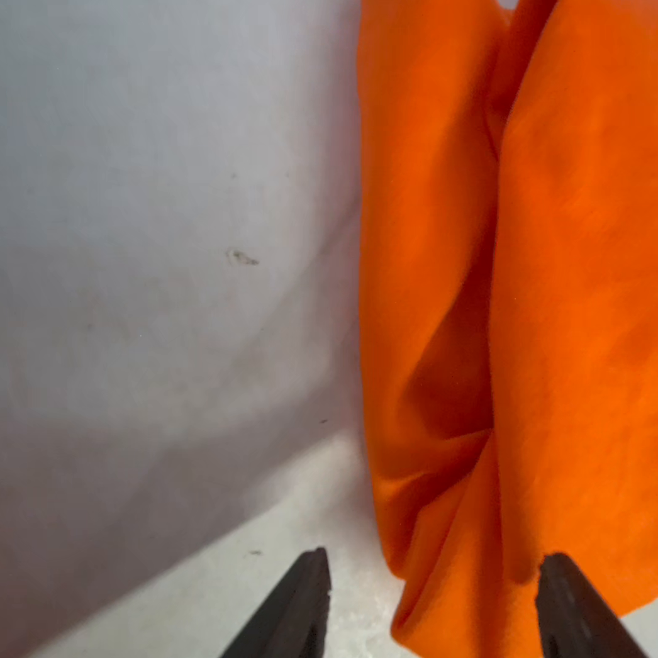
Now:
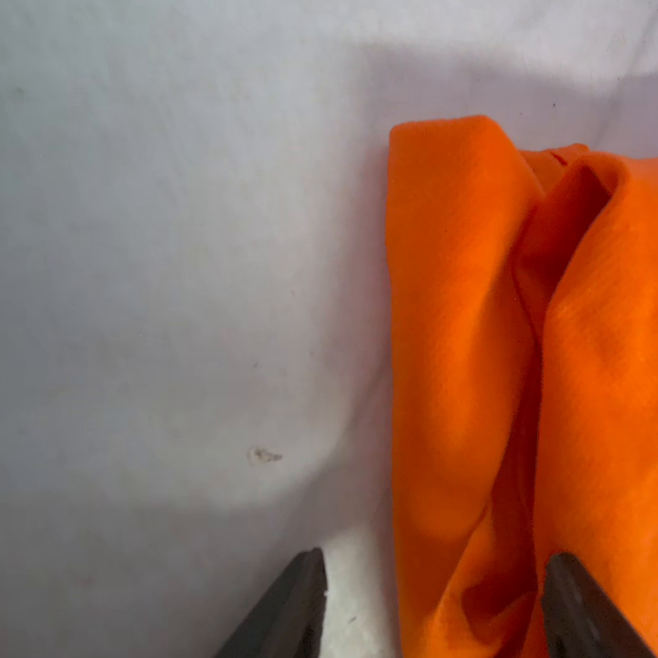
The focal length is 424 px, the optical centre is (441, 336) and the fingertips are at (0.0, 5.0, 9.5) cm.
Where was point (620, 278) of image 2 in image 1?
[568, 86]
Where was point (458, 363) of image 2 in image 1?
[417, 175]
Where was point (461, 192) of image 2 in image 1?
[421, 11]
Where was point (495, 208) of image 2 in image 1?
[456, 30]
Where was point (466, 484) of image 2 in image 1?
[420, 293]
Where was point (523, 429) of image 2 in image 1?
[485, 256]
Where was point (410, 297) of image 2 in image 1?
[374, 118]
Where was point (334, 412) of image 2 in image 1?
[309, 234]
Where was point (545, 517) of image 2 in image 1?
[492, 328]
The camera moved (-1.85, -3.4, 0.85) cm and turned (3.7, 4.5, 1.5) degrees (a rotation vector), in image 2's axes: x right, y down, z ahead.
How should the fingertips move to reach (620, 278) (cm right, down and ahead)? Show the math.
Match in image 1: (568, 86)
Lens distortion: small, but non-square pixels can throw off triangulation
Depth by eye ≈ 9.2 cm
Right of the camera = (x − centre x) × depth ÷ focal length = (620 − 441) × 9.2 ÷ 424 = 3.9 cm
Down from the camera = (y − centre y) × depth ÷ focal length = (278 − 336) × 9.2 ÷ 424 = -1.3 cm
Offset = (right, down, depth) − fingertips = (3.9, -1.3, 9.2) − (0.0, 5.0, 9.5) = (3.9, -6.3, -0.3) cm
Would closing now pinch that exact spot? no
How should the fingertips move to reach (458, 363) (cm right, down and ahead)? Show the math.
Match in image 1: (417, 175)
Lens distortion: small, but non-square pixels can throw off triangulation
Depth by eye ≈ 9.3 cm
Right of the camera = (x − centre x) × depth ÷ focal length = (458 − 441) × 9.3 ÷ 424 = 0.4 cm
Down from the camera = (y − centre y) × depth ÷ focal length = (363 − 336) × 9.3 ÷ 424 = 0.6 cm
Offset = (right, down, depth) − fingertips = (0.4, 0.6, 9.3) − (0.0, 5.0, 9.5) = (0.4, -4.4, -0.2) cm
Would closing now pinch that exact spot? no
